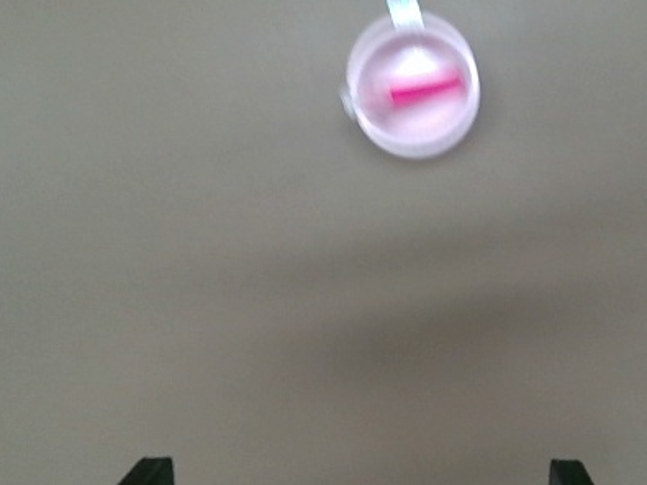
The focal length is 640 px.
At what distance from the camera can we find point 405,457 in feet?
1.967

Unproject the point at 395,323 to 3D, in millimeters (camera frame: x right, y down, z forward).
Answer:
(66, 73, 571)

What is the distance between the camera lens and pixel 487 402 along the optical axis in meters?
0.574

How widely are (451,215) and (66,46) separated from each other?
0.355m

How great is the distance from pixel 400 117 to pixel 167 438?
37.7 centimetres

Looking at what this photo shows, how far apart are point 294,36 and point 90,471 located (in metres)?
0.458

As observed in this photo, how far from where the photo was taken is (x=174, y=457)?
2.085ft

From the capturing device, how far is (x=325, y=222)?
1.836 feet

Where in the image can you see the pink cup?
(413, 89)

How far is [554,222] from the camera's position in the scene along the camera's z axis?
0.528m

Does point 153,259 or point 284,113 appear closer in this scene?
point 284,113

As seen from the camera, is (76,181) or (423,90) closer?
(423,90)

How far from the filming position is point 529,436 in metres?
0.575

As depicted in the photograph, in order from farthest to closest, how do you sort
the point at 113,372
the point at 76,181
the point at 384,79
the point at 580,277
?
the point at 113,372, the point at 76,181, the point at 580,277, the point at 384,79

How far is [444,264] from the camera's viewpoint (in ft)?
1.810

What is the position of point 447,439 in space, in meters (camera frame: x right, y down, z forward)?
(0.117, 0.186, 0.589)

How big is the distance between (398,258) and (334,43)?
0.190 m

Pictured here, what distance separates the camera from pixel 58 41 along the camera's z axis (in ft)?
1.835
